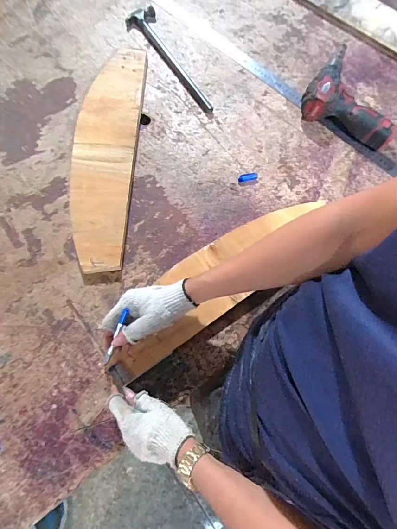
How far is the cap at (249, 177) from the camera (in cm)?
66.1
